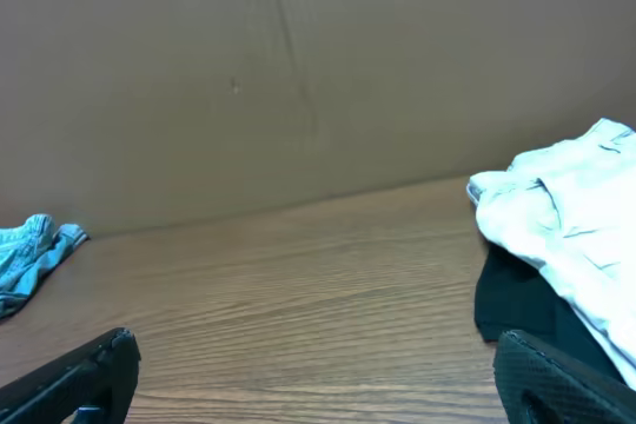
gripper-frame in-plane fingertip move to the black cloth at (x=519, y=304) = Right: 17cm, down: 13cm.
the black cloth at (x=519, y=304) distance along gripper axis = 18cm.
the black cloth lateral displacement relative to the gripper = Right: 17cm.
